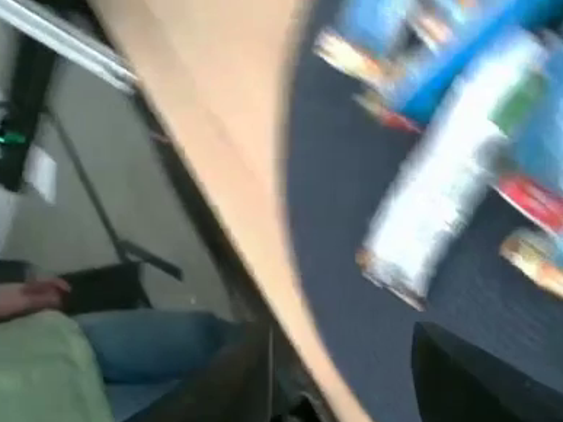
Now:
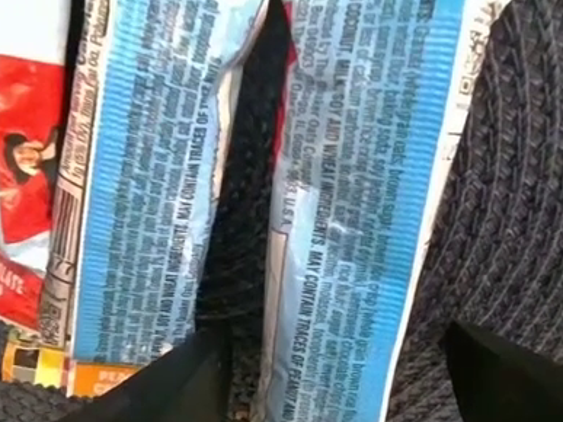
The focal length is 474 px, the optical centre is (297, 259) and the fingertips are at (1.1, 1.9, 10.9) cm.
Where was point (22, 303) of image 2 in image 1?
[550, 217]
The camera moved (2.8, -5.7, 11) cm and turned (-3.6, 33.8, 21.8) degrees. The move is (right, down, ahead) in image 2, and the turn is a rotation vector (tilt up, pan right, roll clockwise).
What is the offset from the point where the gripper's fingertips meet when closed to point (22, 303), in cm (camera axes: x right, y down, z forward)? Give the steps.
In image 1: (550, 217)
Lens distortion: small
Without the rotation = (550, 217) rotated by (3.6, -33.8, -21.8) degrees = (221, 160)
Disparity in x = 221 - 22 = 199 px
Pixels from centre = 221 - 297 = -76 px
Depth = (focal length × move right - pixels from centre × move ahead) / disparity = (474 × 2.8 - (-76) × 11) / 199 = (1327.2 - (-836)) / 199 = 2163.2 / 199 = 10.9 cm
Right of the camera = (x - centre x) × depth / focal length = (22 - 297) × 10.9 / 474 = -6.3 cm
Down from the camera = (y - centre y) × depth / focal length = (303 - 259) × 10.9 / 474 = 1.0 cm
Offset = (right, down, depth) - fingertips = (-6.3, 1.0, 10.9) - (1.1, 1.9, 10.9) = (-7.4, -0.9, 0.0) cm
Between the fingers? no
